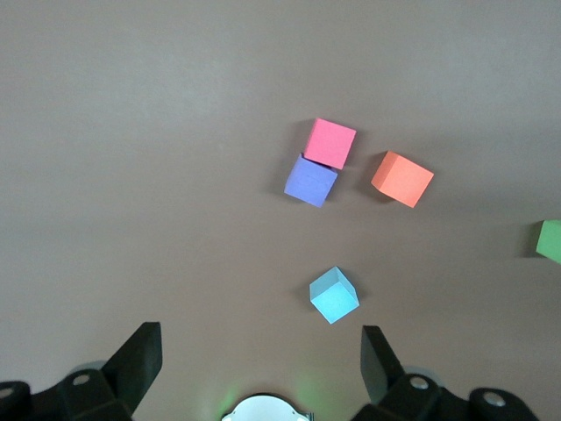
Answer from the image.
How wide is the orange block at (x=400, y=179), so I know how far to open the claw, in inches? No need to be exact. 3in.
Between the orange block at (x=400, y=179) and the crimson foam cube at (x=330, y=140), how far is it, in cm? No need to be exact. 12cm.
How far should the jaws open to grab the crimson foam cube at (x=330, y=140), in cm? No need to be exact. 6cm.
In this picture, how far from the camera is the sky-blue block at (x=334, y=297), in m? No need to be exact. 0.57m.
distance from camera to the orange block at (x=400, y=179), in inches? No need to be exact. 20in.
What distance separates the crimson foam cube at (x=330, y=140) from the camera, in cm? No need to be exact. 50cm.
